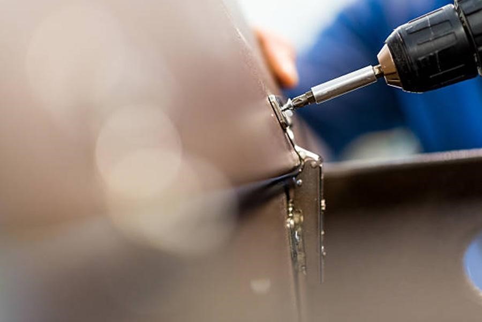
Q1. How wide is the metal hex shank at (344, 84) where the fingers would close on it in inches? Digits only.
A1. 0.5

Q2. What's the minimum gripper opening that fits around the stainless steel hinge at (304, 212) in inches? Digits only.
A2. 1.0

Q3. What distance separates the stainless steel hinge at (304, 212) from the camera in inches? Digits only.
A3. 24.7

